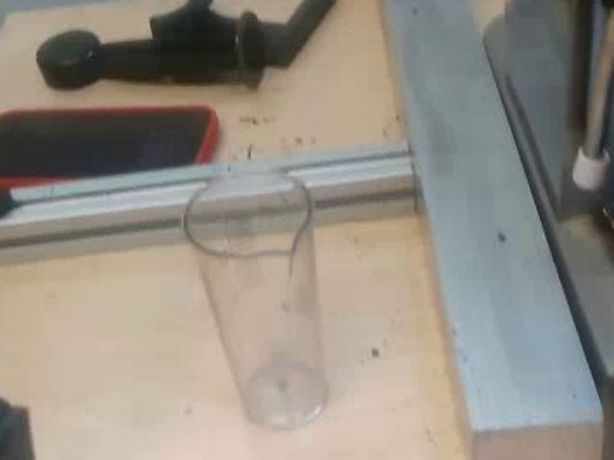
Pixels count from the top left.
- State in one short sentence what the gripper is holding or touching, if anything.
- The gripper doesn't appear to be holding or touching anything in view.
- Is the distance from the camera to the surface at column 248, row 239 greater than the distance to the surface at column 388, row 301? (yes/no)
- no
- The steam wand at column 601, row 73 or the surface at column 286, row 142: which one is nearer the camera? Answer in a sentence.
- In the comparison between the steam wand at column 601, row 73 and the surface at column 286, row 142, the closer to the camera is the steam wand at column 601, row 73.
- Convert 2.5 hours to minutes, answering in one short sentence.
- 2.5 hours is 150 minutes.
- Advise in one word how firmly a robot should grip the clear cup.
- Gently
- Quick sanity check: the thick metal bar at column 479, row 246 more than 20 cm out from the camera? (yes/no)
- yes
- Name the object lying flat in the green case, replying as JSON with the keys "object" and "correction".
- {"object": "phone", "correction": "The case is red, not green."}
